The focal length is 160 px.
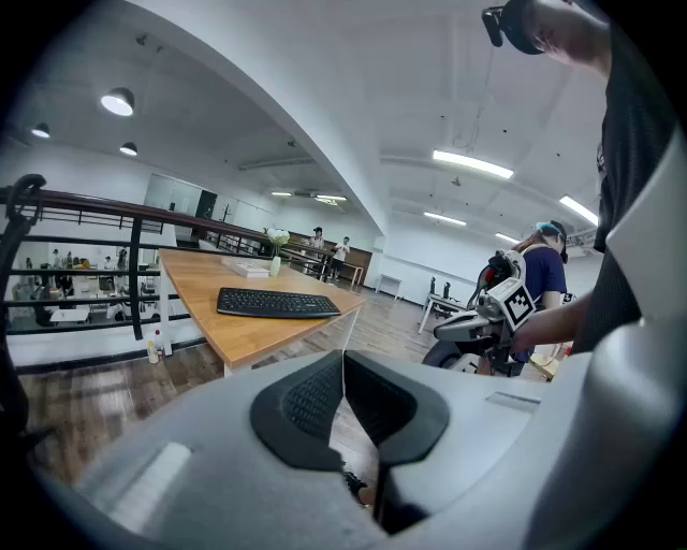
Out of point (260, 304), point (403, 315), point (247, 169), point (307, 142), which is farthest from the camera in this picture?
point (247, 169)

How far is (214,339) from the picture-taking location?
0.288 metres

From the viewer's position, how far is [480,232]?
4340 mm

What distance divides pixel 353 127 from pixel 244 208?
531.1 cm

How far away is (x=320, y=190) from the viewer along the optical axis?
5.510 m

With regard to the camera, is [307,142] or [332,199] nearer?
[307,142]

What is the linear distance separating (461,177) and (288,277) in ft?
13.204

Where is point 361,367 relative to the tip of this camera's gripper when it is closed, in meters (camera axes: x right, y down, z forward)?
(0.003, 0.003, -0.022)

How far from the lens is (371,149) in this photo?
2.764 m

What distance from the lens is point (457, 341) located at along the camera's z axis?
0.256 m

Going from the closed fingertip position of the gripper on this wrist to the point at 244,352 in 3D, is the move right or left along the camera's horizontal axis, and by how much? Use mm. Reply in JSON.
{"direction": "left", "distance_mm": 219}

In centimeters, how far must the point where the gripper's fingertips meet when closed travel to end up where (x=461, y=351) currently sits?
32.5

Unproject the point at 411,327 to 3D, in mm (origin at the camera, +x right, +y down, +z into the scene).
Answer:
(1454, 1143, 3176)

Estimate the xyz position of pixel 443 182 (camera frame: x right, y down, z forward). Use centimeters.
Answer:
(241.6, -218.2, 320.4)

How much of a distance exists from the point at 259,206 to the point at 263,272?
619.0cm

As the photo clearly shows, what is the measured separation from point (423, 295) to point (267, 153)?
262.67 inches

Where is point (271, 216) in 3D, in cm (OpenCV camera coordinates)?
(-282.4, -223.5, 588.1)

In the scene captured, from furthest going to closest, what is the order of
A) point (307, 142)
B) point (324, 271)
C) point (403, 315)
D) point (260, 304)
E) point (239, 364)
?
1. point (403, 315)
2. point (324, 271)
3. point (307, 142)
4. point (260, 304)
5. point (239, 364)

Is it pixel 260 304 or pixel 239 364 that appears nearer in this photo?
pixel 239 364

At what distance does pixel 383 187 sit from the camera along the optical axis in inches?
160.31

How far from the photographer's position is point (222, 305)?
406 millimetres

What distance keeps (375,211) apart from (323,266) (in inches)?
87.04

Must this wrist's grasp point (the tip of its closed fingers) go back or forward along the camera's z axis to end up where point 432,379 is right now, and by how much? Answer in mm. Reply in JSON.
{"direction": "back", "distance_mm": 47}

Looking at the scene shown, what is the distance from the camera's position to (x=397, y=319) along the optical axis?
11.195 feet

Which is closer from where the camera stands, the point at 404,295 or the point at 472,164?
the point at 472,164

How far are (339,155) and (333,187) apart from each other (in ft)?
11.714

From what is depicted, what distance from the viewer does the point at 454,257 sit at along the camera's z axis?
479.3 cm
